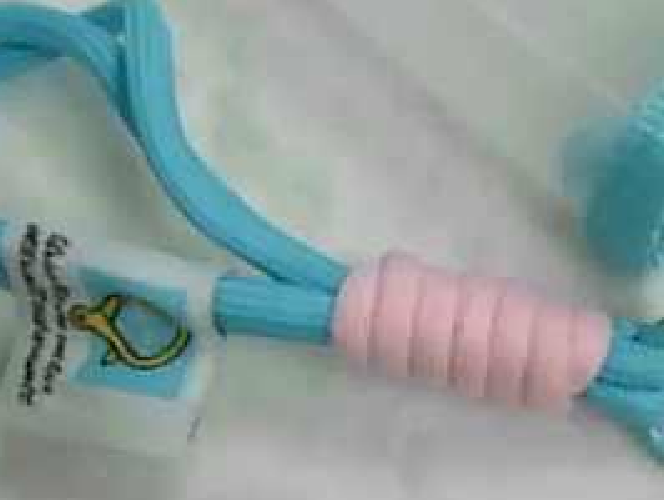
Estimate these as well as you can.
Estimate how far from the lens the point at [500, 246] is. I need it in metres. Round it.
0.18
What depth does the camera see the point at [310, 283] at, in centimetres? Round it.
16
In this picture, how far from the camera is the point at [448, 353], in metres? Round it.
0.16
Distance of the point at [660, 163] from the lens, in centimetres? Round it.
16
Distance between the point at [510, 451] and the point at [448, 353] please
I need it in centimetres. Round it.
2
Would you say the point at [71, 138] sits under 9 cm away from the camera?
no
